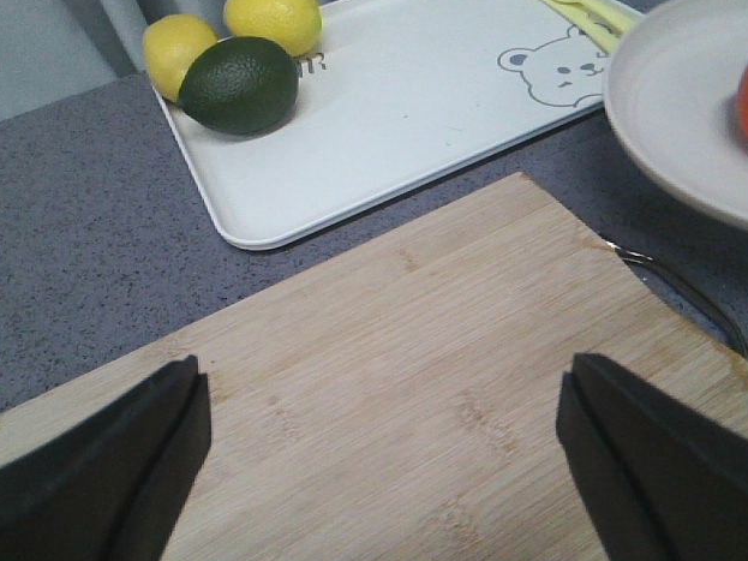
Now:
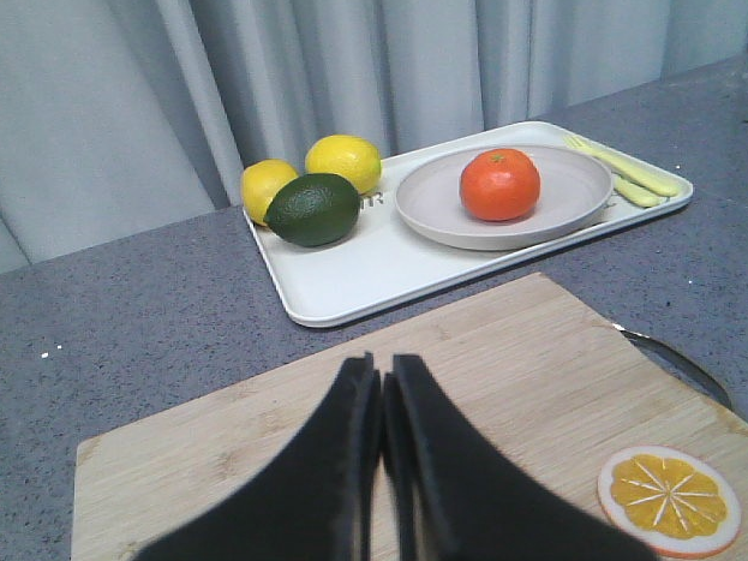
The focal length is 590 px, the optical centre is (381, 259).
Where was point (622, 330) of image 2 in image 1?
[619, 251]
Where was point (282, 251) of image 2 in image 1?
[205, 141]
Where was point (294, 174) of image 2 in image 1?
[211, 37]
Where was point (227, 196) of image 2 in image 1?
[130, 59]
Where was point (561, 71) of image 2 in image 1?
out of view
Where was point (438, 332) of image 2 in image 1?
[405, 259]
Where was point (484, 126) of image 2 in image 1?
out of view
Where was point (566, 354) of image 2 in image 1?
[555, 287]
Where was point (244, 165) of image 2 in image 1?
[146, 17]
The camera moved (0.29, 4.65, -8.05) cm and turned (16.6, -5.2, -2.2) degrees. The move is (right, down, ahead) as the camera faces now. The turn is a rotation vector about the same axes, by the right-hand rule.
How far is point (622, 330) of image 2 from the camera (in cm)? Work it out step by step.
Same point in image 1: (619, 251)
Lens distortion: small
Corrected for the turn = (619, 251) rotated by (-16.6, 5.2, 2.2) degrees = (693, 441)
Disparity in y = 441 - 330 = 111 px
Pixels from centre = 441 - 259 = 182 px
Depth = (focal length · move down - pixels from centre · move ahead) / disparity = (590 · 4.65 - 182 · (-8.05)) / 111 = (2743.5 - (-1465.1)) / 111 = 4208.6 / 111 = 37.9 cm
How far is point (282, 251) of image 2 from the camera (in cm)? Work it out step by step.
Same point in image 1: (205, 141)
Lens distortion: small
Corrected for the turn = (205, 141) rotated by (-16.6, 5.2, 2.2) degrees = (266, 309)
Disparity in y = 309 - 251 = 58 px
Pixels from centre = 309 - 259 = 50 px
Depth = (focal length · move down - pixels from centre · move ahead) / disparity = (590 · 4.65 - 50 · (-8.05)) / 58 = (2743.5 - (-402.5)) / 58 = 3146 / 58 = 54.2 cm
